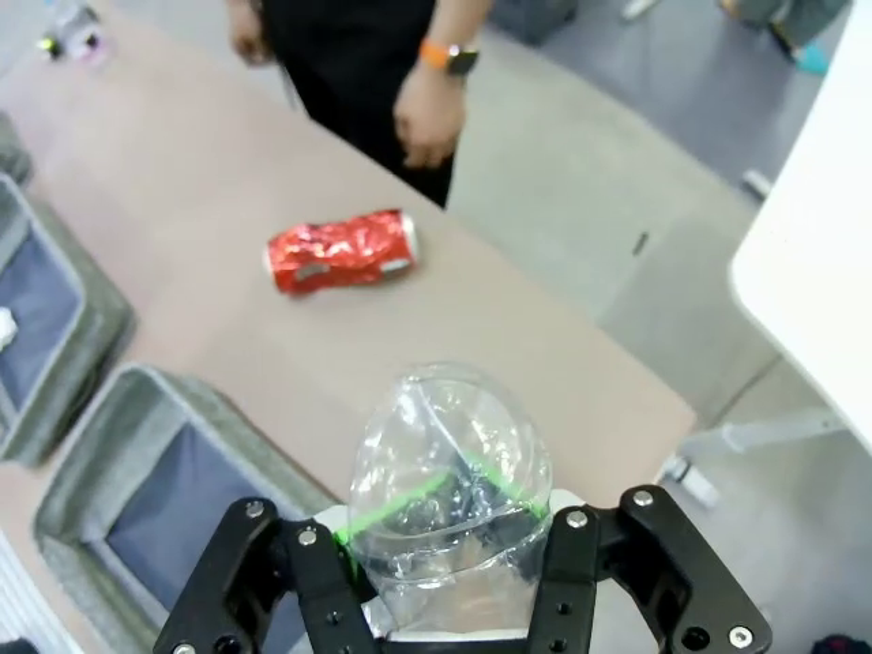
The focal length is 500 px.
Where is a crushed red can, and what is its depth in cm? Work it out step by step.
Position in the image: (368, 248)
Opposite edges: (269, 266), (416, 239)
Span in pixels = √((416 - 269)² + (266 - 239)²) = 149 px
Actual span ≈ 12.5 cm
Depth = focal length × actual span / span in pixels = 500 × 12.5 / 149 = 41.9 cm
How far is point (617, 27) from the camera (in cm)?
170.3
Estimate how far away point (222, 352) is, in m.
0.433
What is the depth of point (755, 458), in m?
1.196
